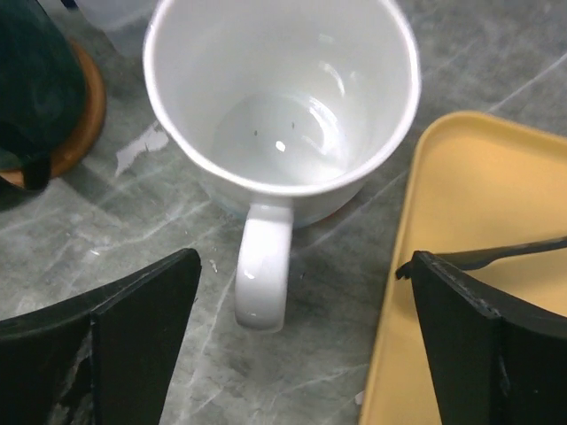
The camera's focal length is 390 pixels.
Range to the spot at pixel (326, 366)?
19.4 cm.
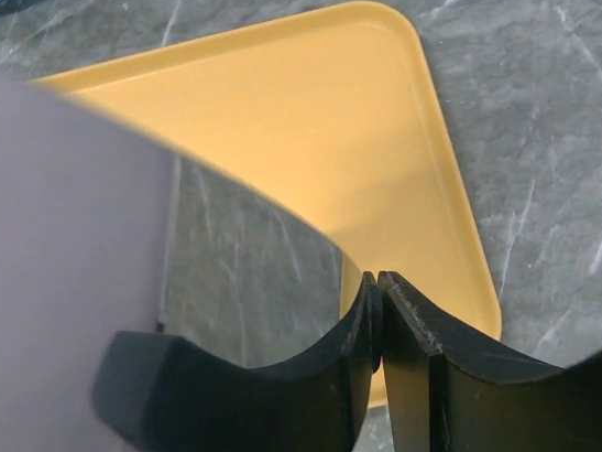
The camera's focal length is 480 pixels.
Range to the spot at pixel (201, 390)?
4.6 cm.
